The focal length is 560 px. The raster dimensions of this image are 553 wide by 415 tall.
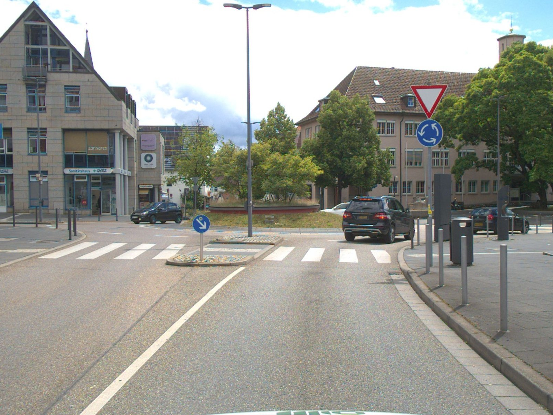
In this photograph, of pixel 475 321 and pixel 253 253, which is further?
pixel 253 253

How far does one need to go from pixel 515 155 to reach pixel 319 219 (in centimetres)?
3728

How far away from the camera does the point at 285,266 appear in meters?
13.4

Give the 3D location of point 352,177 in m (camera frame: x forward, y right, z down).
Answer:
(55.36, 7.55, -2.87)

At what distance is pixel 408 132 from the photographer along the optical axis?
2689 inches

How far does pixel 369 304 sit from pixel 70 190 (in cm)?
4513

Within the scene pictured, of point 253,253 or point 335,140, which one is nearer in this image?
point 253,253

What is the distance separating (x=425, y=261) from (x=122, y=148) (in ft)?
133

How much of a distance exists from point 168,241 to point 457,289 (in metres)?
13.3

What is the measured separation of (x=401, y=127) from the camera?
67.9m

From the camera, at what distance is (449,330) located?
6917 millimetres

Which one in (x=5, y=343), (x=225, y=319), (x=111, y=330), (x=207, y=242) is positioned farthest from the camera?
(x=207, y=242)

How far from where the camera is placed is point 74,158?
4759 centimetres

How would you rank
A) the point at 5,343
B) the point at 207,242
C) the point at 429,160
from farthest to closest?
the point at 429,160 > the point at 207,242 > the point at 5,343

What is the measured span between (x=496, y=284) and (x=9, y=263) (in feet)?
35.9

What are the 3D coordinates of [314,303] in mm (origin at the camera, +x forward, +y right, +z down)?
(8594, 579, 1406)

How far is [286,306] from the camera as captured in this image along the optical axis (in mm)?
8296

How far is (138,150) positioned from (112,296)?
52.4m

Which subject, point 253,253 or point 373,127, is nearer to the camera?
point 253,253

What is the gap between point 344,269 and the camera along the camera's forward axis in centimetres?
1266

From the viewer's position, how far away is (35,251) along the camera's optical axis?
53.2 ft

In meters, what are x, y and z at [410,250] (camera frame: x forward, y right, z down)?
(17.71, 4.28, 1.32)

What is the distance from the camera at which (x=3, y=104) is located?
4972cm
